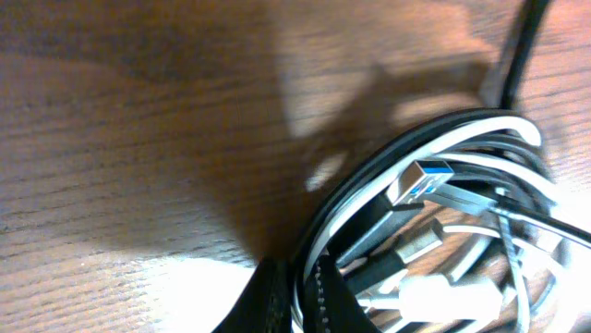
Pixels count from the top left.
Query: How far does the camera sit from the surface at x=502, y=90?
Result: Approx. 0.093 m.
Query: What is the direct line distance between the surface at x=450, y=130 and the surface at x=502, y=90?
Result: Approx. 0.035 m.
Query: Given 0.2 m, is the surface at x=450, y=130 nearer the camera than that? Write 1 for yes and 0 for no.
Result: 1
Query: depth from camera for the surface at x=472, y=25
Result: Approx. 0.076 m.
